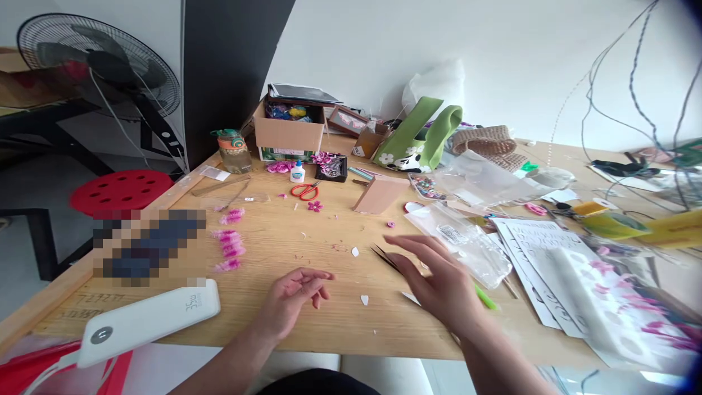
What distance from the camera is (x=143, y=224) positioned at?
10.17 inches

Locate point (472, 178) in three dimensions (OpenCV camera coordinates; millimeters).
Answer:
(417, -90, 716)

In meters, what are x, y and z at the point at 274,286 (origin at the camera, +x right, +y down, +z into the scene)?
(-0.115, 0.175, 0.246)

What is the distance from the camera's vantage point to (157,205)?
12.75 inches

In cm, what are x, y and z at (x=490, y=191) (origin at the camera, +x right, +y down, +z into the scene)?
(46.2, -3.0, 70.2)

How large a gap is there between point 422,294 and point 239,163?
542 millimetres

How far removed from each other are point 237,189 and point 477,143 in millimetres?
956

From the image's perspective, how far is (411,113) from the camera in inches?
19.52

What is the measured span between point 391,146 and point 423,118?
0.13m

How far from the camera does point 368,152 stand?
698 mm

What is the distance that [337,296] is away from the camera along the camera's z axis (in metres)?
0.32

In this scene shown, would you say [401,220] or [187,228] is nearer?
[187,228]

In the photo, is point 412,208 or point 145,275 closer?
point 145,275

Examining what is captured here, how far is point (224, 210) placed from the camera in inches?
14.85

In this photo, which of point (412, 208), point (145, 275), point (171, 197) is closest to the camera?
point (145, 275)

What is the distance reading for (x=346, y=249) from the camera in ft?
1.29

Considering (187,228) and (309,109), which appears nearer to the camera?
(187,228)

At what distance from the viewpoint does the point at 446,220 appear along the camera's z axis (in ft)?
1.75

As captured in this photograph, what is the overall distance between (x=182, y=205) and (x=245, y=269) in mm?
258

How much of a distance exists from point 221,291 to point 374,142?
27.59 inches

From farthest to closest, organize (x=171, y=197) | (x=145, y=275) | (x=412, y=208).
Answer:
(x=412, y=208) → (x=171, y=197) → (x=145, y=275)

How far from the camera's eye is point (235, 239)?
12.81 inches

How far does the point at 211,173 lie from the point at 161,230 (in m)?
0.23
